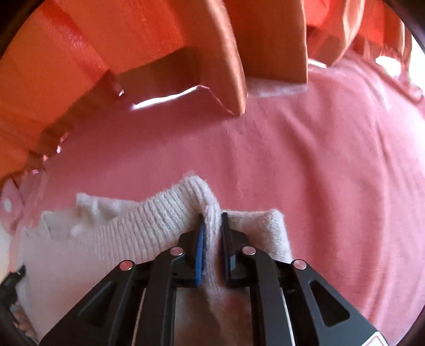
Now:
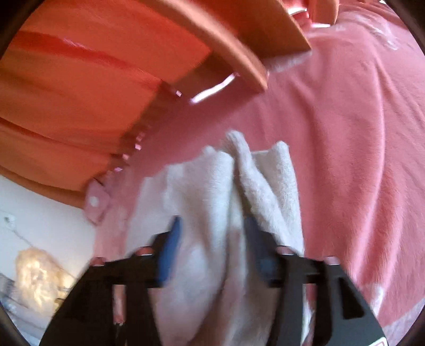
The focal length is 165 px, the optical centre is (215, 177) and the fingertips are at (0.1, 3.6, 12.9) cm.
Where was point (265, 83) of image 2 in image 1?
[244, 107]
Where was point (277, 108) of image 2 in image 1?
[258, 145]
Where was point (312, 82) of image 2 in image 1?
[311, 122]
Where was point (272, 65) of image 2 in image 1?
[253, 86]
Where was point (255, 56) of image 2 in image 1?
[242, 66]
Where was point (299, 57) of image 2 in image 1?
[290, 88]
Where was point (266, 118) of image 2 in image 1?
[240, 156]
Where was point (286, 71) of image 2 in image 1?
[273, 99]
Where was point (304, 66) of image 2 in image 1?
[297, 100]
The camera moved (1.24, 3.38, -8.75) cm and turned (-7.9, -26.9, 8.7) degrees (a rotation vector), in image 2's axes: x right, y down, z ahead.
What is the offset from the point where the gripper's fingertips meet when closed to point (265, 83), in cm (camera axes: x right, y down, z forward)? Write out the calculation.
In image 1: (244, 107)
Lens distortion: too large to triangulate
Depth: about 21.2 cm
Right of the camera: about 7.5 cm
Down from the camera: about -14.1 cm
From the fingertips = (right, down, depth) - fingertips = (7.5, -14.1, 21.2) - (0.1, 3.6, 12.9) = (7.4, -17.7, 8.3) cm
Between the fingers? no
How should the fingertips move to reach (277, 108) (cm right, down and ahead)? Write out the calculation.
In image 1: (258, 145)
Lens distortion: too large to triangulate
Depth: about 19.6 cm
Right of the camera: about 8.3 cm
Down from the camera: about -9.2 cm
From the fingertips = (right, down, depth) - fingertips = (8.3, -9.2, 19.6) - (0.1, 3.6, 12.9) = (8.2, -12.8, 6.7) cm
Between the fingers? no
